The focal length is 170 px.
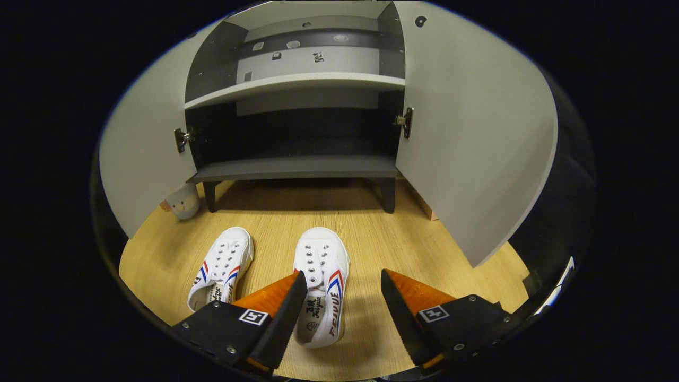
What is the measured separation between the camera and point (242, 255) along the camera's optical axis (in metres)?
0.245

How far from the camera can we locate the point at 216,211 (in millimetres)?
399

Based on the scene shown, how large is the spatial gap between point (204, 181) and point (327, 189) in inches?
13.97

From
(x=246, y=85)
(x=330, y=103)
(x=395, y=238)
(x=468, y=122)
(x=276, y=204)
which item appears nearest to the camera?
(x=468, y=122)

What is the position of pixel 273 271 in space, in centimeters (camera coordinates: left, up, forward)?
(12.3, -15.9, 26.5)

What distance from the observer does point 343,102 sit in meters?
0.553

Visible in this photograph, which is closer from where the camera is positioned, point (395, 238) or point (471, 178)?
point (471, 178)

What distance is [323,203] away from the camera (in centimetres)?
46.0

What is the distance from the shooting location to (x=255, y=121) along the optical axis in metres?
0.524

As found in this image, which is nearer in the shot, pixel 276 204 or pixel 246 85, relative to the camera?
pixel 246 85

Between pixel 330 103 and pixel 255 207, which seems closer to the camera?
pixel 255 207

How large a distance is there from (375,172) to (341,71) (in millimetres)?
394

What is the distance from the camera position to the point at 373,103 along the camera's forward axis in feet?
1.826

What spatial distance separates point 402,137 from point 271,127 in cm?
49.1

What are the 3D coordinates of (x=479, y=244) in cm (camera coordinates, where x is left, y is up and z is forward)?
(-15.5, -6.2, 13.3)

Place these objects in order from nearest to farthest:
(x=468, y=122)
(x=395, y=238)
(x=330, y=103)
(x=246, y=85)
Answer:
(x=468, y=122) → (x=246, y=85) → (x=395, y=238) → (x=330, y=103)

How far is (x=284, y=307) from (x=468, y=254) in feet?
0.661

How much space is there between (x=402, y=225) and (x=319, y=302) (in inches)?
11.31

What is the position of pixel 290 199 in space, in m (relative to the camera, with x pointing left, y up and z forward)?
(0.144, -0.013, 0.472)

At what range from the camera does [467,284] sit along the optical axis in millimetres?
225

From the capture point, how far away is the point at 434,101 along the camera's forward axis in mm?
178

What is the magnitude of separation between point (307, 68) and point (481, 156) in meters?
0.530

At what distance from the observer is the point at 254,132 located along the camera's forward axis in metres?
0.550
